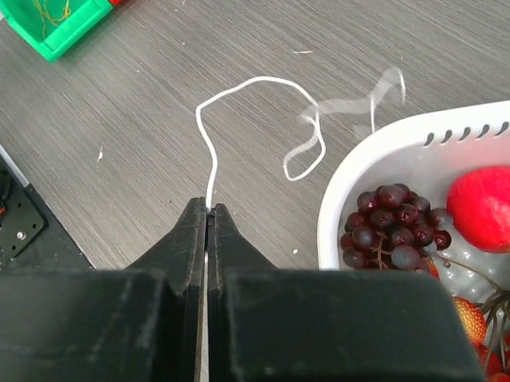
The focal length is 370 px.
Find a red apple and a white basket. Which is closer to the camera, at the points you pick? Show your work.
Red apple: pixel (481, 195), depth ≈ 31.0 cm
White basket: pixel (422, 151), depth ≈ 27.8 cm
Comparison: 27.8 < 31.0
Closer: white basket
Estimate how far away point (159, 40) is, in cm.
51.1
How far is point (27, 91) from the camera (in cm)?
54.9
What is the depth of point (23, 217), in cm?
49.0
